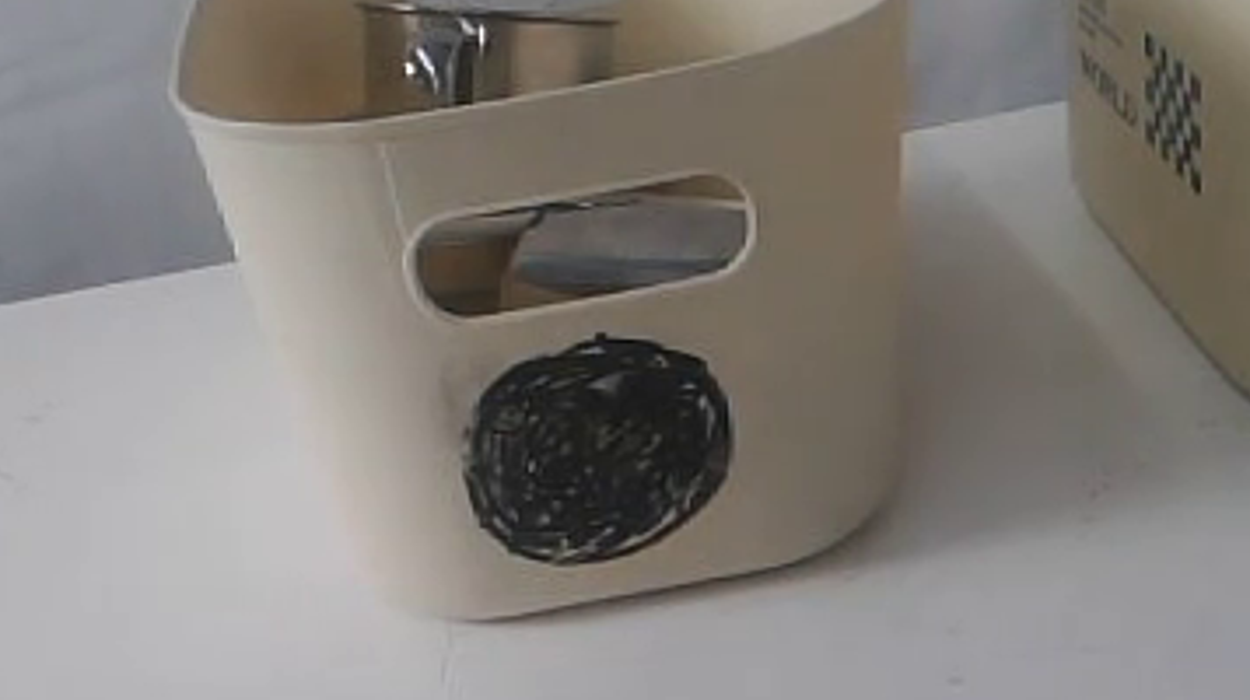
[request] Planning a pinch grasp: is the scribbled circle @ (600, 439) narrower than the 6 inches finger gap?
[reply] Yep
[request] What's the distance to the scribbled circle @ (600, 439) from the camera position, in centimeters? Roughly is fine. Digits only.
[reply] 43
